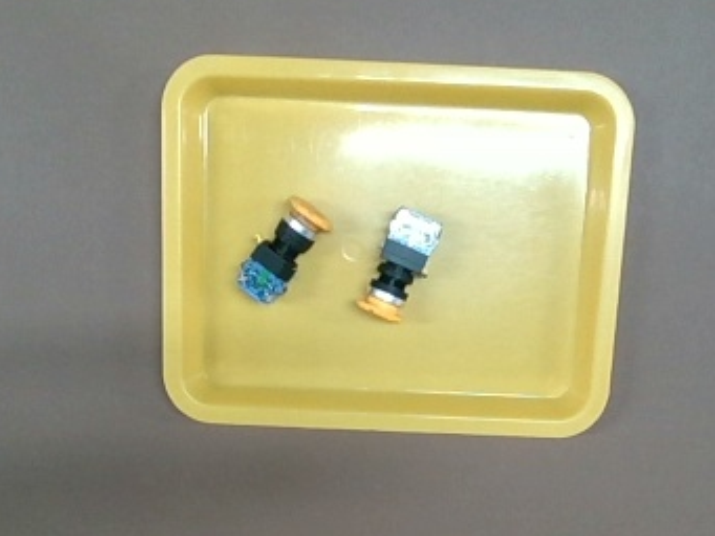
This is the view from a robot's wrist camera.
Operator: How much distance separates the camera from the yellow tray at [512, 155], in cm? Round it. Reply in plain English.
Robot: Relative to the camera, the yellow tray at [512, 155] sits at a depth of 60 centimetres.
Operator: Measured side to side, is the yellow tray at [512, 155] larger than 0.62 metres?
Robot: no
